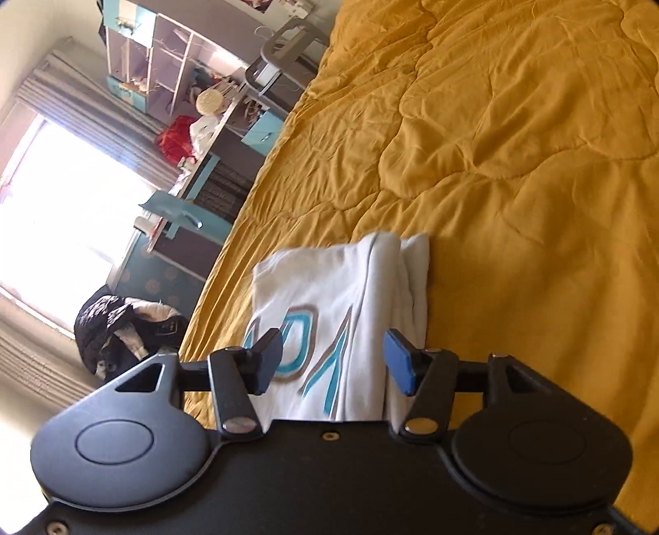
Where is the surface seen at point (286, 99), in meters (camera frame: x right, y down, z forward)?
(-0.184, -0.672, 1.111)

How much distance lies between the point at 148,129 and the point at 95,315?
4.449 ft

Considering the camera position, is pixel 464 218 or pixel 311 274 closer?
pixel 464 218

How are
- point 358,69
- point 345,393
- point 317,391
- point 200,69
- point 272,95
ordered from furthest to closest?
point 200,69, point 272,95, point 358,69, point 317,391, point 345,393

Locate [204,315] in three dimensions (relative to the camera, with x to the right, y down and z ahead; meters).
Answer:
(-0.236, 0.095, 0.529)

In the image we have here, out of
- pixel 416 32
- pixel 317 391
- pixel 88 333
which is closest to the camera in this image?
pixel 317 391

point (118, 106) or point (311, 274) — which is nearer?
point (311, 274)

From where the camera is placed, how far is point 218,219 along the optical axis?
3.350 ft

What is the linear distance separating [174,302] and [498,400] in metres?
2.221

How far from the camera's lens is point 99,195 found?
1.664 meters

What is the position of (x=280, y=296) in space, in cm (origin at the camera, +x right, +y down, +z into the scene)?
(-5.8, 3.7, 35.1)

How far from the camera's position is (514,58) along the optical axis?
24.6 centimetres

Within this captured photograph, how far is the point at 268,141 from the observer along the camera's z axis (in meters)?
1.398

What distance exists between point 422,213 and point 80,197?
2295 mm

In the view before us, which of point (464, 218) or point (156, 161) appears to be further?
point (156, 161)

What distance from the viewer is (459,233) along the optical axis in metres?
0.227

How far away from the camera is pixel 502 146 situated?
0.748 feet

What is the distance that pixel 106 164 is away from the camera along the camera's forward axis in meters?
1.665

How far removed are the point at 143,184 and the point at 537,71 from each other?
2.311 metres

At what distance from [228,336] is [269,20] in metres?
1.444

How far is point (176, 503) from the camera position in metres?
0.036

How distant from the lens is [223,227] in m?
0.963

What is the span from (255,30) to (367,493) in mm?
1629
